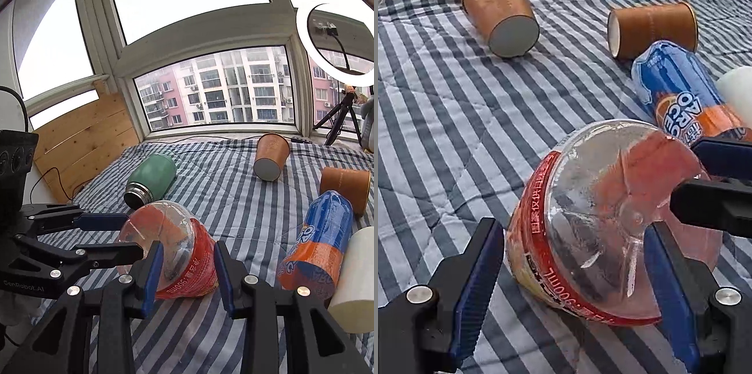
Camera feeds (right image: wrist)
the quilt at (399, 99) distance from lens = 11 inches.
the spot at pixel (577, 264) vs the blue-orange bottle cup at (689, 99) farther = The blue-orange bottle cup at (689, 99).
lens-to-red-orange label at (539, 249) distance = 5 inches.
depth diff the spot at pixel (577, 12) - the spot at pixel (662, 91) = 6 inches.
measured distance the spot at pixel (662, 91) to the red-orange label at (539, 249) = 8 inches.
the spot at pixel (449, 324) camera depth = 3 inches.
